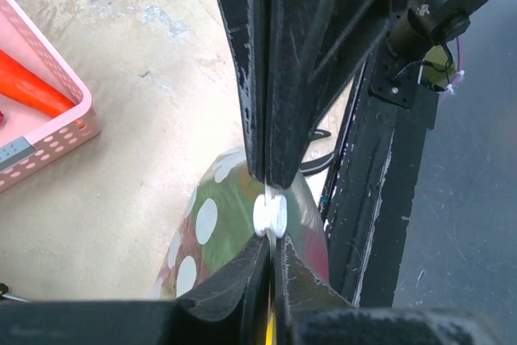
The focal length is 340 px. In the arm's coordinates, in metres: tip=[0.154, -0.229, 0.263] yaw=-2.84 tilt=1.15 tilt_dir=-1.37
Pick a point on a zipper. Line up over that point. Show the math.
Zipper: at (270, 214)
Spot straight below the gripper: (229, 266)
Error right in the picture ≈ -0.006 m (measured parallel to the ground, though from here the point appears right of the landing spot)
Error up in the picture ≈ 0.004 m
Picture right, in the arm's axes = (cos(yaw), sin(yaw)) = (cos(-2.84), sin(-2.84)) = (-0.955, -0.297)
Picture up, in the arm's axes = (-sin(yaw), cos(yaw)) = (0.297, -0.955)
Move = error right × picture right + error up × picture up = -0.006 × (-0.955, -0.297) + 0.004 × (0.297, -0.955) = (0.007, -0.002) m
New position = tip + move = (0.154, -0.229) + (0.007, -0.002) = (0.161, -0.231) m
Distance to move = √(0.007² + (-0.002)²) = 0.007 m
Lined up to begin with (within 0.02 m)? 0.007 < 0.02, so yes
